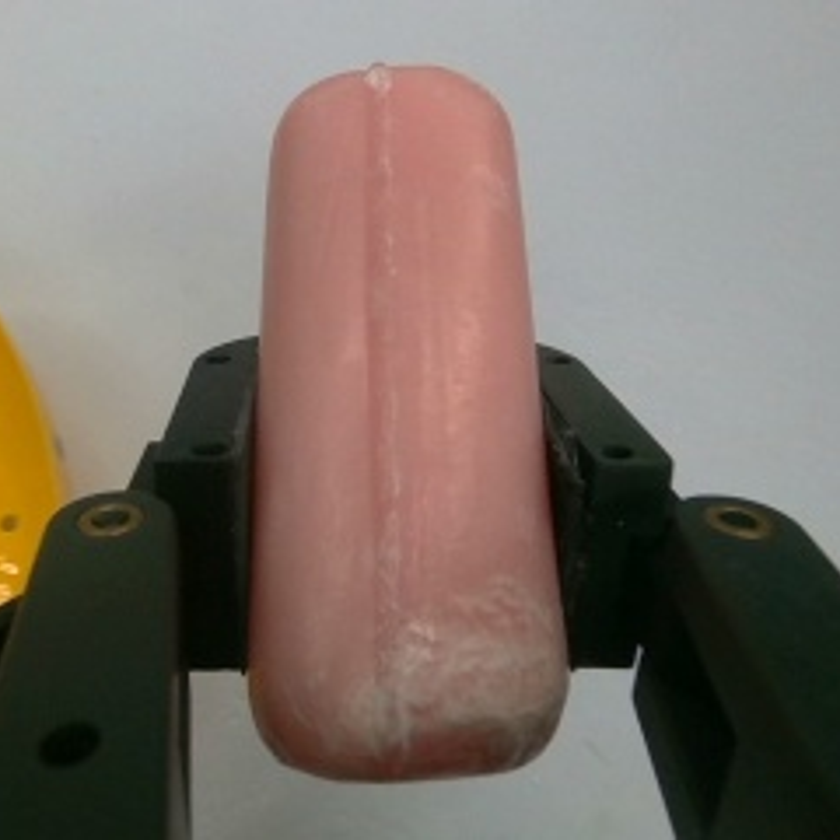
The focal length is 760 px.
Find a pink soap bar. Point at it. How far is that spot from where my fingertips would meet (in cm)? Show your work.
Where the fingertips would meet: pixel (366, 387), depth ≈ 10.8 cm
Pink soap bar: pixel (407, 621), depth ≈ 7.5 cm
Ahead = object depth - fingertip depth = 7.5 - 10.8 = -3.3 cm
Right of the fingertips ≈ 0.3 cm
Down from the fingertips ≈ 2.4 cm
Total distance = √(ahead² + right² + down²) = √((-3.3)² + 0.3² + 2.4²) = 4.1 cm
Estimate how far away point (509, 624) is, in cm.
7.6
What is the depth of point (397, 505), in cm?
7.9
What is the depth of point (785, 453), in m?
0.232
